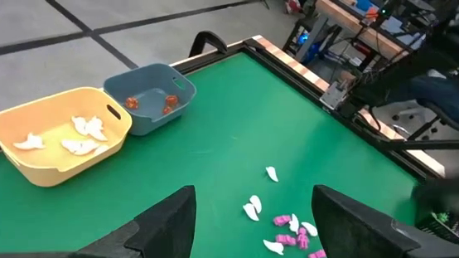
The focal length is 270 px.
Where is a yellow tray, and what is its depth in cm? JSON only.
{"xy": [60, 108], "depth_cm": 38.9}
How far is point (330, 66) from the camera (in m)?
2.747
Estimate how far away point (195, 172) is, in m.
0.464
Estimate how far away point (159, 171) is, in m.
0.438
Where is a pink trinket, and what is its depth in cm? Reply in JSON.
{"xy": [281, 220], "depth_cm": 46.1}
